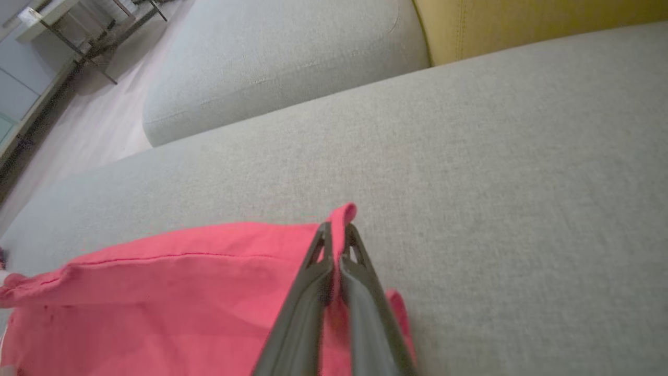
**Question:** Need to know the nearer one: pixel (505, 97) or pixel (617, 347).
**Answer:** Between pixel (505, 97) and pixel (617, 347), the one closer to the camera is pixel (617, 347).

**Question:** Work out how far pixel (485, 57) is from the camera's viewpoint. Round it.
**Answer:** From where the picture was taken, pixel (485, 57) is about 25 centimeters away.

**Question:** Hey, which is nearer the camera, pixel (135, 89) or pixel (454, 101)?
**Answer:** From the camera's viewpoint, the closer of pixel (135, 89) and pixel (454, 101) is pixel (454, 101).

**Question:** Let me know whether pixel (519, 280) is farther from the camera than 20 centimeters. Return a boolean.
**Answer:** false

